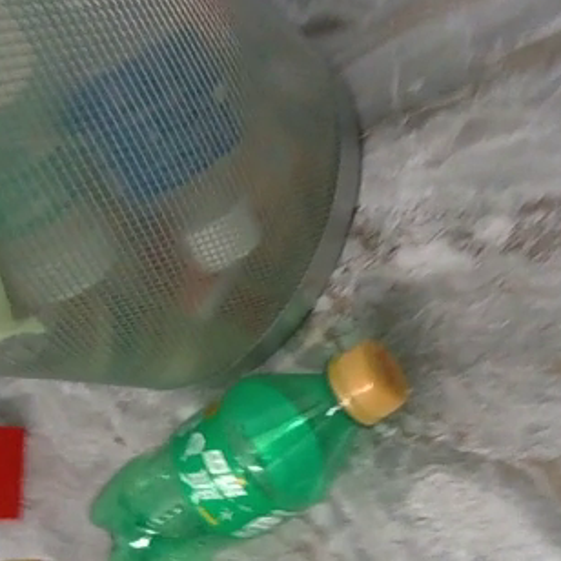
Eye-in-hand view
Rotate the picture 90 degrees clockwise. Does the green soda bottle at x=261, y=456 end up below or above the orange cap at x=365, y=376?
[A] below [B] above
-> B
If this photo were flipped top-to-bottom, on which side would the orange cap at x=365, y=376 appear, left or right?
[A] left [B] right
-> B
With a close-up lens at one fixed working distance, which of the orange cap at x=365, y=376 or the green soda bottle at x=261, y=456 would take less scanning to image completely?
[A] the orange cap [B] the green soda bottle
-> A
